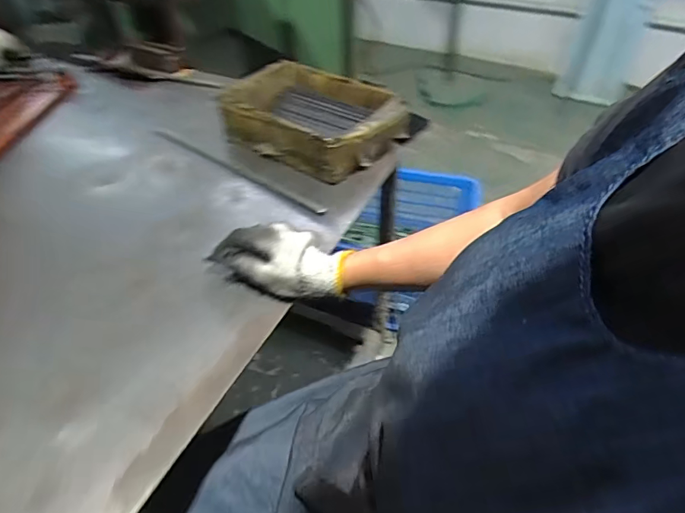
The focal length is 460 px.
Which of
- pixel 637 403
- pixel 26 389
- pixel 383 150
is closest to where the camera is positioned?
pixel 637 403

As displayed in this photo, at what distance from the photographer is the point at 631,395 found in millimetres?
148

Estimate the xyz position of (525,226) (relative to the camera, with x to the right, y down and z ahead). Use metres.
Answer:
(0.101, -0.017, 0.254)

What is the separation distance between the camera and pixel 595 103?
2202 mm

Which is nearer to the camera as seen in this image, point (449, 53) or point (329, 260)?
point (329, 260)

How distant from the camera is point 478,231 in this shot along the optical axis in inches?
17.00

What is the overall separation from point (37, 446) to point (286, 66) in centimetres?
64.9

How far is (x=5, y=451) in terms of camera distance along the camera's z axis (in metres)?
0.395

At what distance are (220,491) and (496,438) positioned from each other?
0.406 m

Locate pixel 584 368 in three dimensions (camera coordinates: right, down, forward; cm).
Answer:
(8.8, 4.1, 16.7)

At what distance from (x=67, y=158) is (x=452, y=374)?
0.803 metres

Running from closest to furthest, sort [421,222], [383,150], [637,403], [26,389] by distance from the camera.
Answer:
[637,403] < [26,389] < [383,150] < [421,222]

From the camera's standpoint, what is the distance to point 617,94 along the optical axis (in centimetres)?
218.2

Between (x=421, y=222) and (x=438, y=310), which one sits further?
(x=421, y=222)

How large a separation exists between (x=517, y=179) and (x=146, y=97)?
1499 millimetres

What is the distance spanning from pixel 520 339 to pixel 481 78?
7.682 ft

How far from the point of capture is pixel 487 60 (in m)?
2.258

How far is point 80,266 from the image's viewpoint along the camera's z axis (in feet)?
1.819

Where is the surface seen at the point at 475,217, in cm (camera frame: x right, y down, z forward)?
(12.6, -3.7, 43.2)

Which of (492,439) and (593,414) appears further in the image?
(492,439)

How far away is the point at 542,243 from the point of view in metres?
0.230

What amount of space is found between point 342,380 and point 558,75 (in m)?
2.207

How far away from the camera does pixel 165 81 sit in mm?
933
